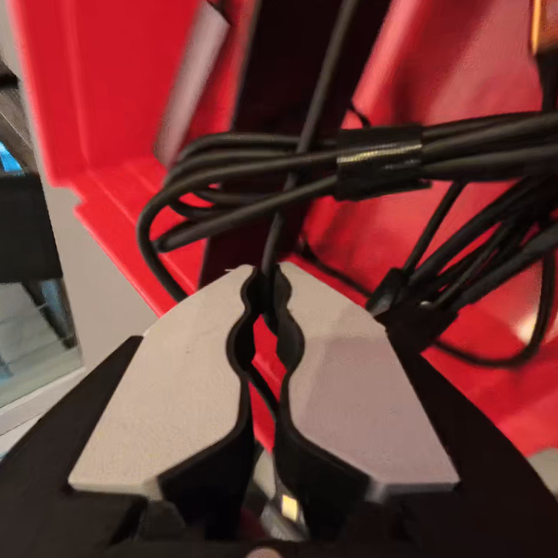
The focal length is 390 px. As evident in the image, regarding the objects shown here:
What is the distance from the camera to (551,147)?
0.095m

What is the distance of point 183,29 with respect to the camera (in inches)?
9.68

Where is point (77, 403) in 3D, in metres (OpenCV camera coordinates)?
(-0.039, 0.025, 0.074)

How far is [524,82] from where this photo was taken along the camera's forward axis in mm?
147

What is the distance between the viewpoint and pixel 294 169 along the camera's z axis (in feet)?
0.383

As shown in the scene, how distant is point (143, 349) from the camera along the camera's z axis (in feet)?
0.290

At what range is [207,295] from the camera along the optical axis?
10.8 centimetres

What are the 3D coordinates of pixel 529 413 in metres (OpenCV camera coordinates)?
(0.086, 0.047, 0.135)

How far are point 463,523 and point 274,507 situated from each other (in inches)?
14.64

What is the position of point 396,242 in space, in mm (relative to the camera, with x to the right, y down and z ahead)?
(60, -18, 206)

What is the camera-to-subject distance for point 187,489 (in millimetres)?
63

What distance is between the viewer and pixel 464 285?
0.142 meters

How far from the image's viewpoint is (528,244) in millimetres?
128
